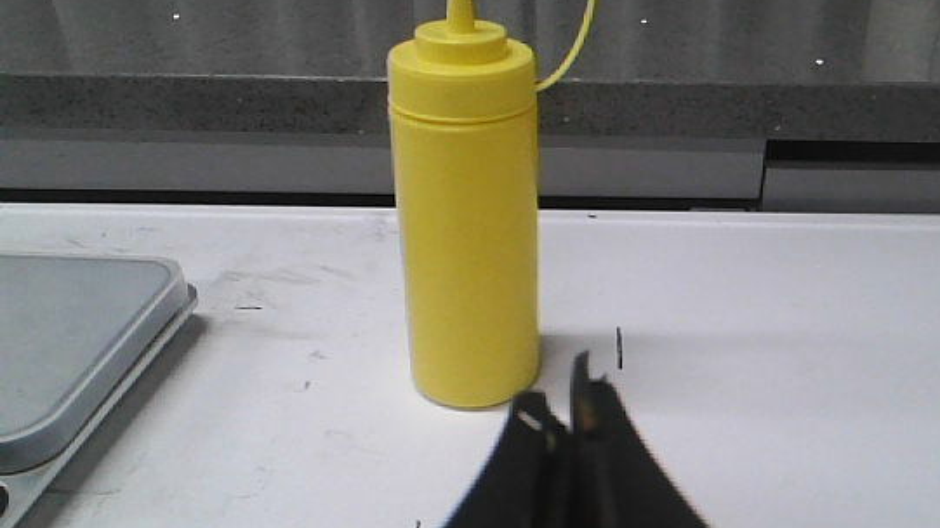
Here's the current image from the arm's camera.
Operator: Gripper aimed at the bottle at [464, 87], within 16 mm?
Robot: no
Operator: Is the scale at [87, 322] positioned to the left or right of the gripper in this frame? Tell me briefly.
Robot: Going by the photo, left.
Operator: Along the line the hand is pointing, how far ahead of the fingertips does the scale at [87, 322] lie? Tell me briefly.
Robot: Around 258 mm to go.
Operator: Guess how far the bottle at [464, 87] is from the lens. Tell me briefly.
Robot: Somewhere near 328 mm.
